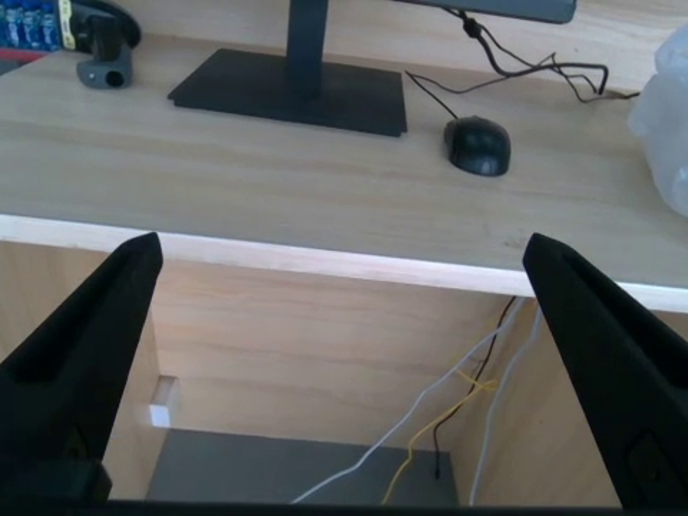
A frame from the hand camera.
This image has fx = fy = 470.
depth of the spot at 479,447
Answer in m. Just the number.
1.029

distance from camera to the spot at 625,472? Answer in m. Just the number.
0.092

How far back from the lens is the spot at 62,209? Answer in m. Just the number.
0.295

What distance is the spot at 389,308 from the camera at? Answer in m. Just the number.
0.915

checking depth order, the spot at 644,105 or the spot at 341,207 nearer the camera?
spot at 341,207

